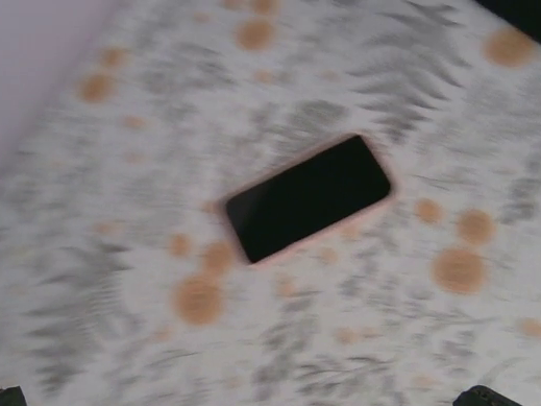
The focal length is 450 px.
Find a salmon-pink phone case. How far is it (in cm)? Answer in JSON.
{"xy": [372, 209], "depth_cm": 39.4}
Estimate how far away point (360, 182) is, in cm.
40.2
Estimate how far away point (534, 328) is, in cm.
34.5
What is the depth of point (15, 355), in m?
0.428
